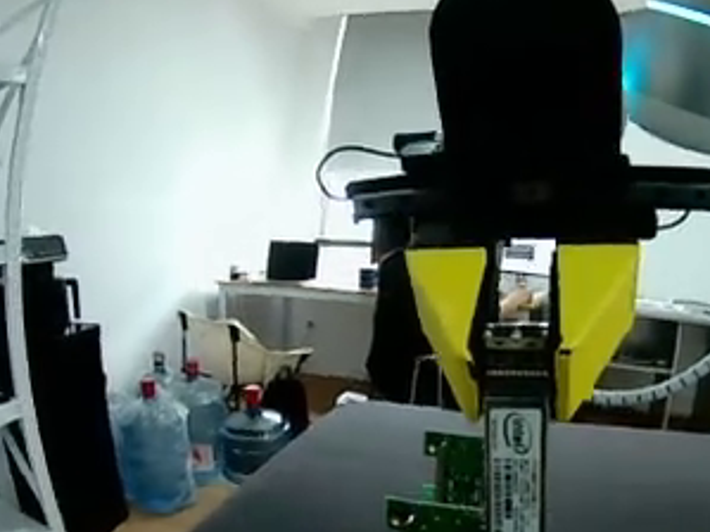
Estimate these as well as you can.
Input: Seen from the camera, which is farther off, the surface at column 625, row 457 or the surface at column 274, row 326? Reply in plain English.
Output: The surface at column 274, row 326 is the farther one.
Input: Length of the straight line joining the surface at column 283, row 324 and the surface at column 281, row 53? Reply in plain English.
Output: I get 1.88 metres.
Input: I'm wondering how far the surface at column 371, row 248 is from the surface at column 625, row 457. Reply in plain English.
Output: ~2.52 metres
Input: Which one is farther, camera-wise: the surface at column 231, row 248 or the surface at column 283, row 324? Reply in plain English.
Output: Probably the surface at column 283, row 324.
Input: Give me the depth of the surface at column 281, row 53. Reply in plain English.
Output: I'd estimate 3.23 metres.
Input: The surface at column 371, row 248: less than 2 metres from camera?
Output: no
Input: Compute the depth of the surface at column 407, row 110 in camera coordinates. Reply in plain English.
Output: Approximately 3.17 metres.
